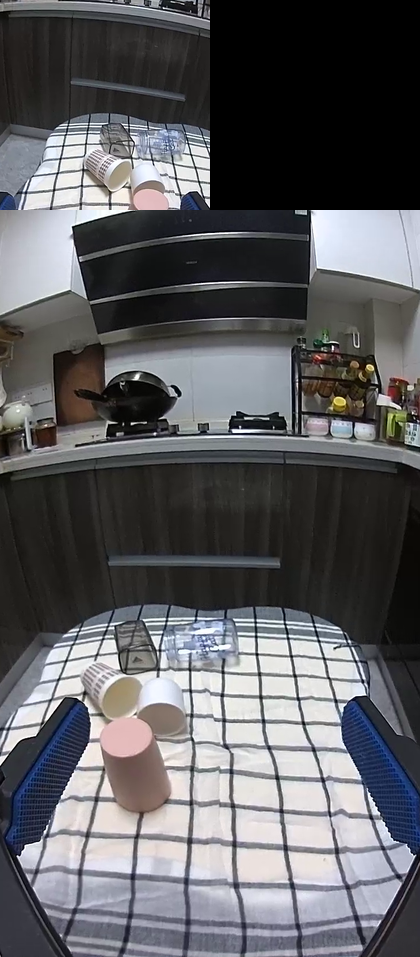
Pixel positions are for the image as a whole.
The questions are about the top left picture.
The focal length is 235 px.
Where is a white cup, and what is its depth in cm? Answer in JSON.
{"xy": [146, 178], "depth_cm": 45.1}
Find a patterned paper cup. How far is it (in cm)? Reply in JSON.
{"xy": [106, 164], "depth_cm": 48.3}
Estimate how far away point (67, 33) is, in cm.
104.6
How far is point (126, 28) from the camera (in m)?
0.987
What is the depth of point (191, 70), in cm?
103.7
